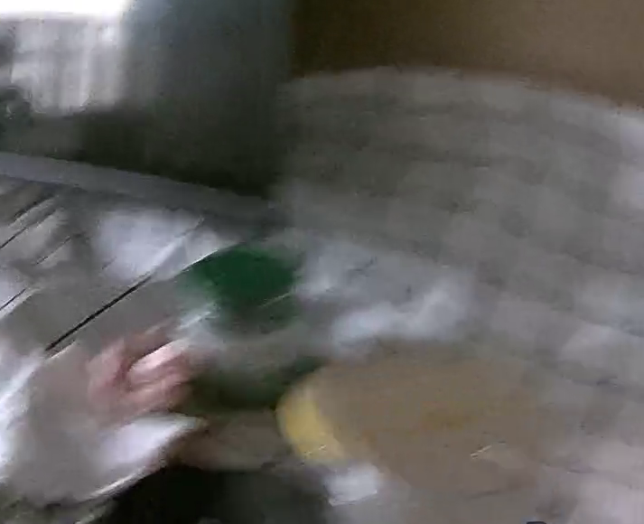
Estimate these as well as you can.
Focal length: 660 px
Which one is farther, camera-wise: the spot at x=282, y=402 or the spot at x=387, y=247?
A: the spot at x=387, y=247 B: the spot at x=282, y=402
A
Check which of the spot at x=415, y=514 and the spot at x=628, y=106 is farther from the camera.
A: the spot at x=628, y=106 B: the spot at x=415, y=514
A
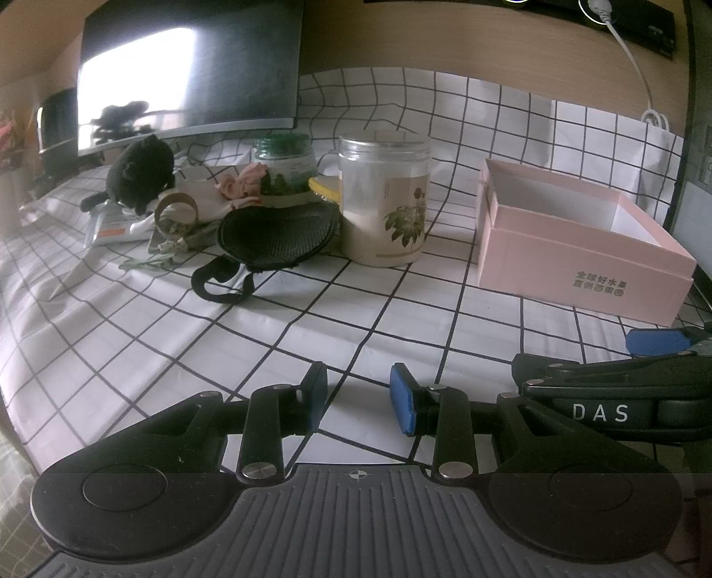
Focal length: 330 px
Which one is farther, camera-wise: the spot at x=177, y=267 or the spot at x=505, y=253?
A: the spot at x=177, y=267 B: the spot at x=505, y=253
A
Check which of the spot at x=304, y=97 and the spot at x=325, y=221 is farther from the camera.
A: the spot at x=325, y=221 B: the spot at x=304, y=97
B
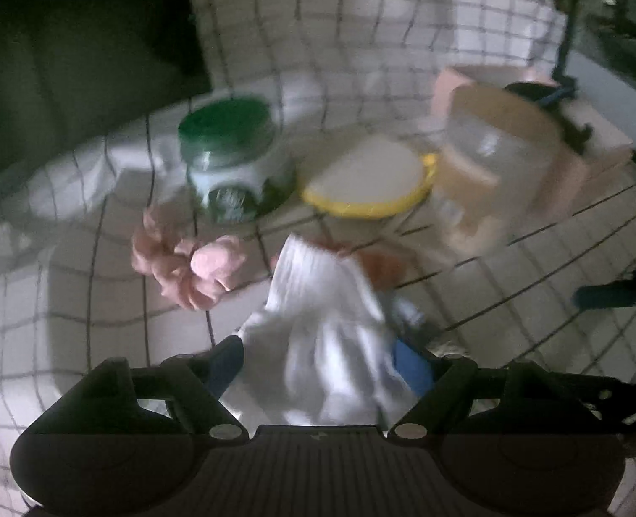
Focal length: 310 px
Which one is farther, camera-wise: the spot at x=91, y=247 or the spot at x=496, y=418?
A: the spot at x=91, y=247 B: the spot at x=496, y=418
A
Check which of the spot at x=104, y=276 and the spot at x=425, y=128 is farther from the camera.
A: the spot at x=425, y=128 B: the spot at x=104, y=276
A
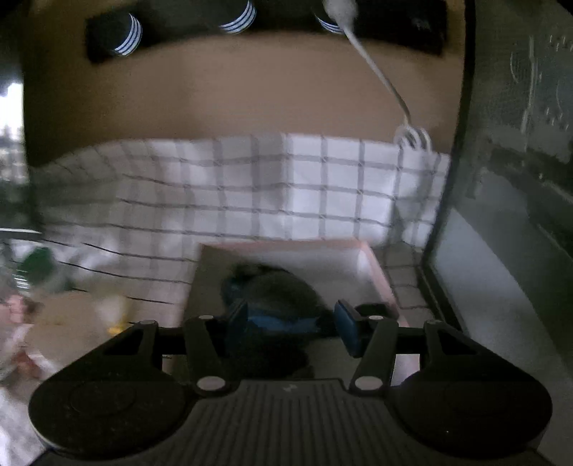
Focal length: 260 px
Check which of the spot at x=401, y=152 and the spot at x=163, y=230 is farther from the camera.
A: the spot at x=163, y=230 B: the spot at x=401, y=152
A
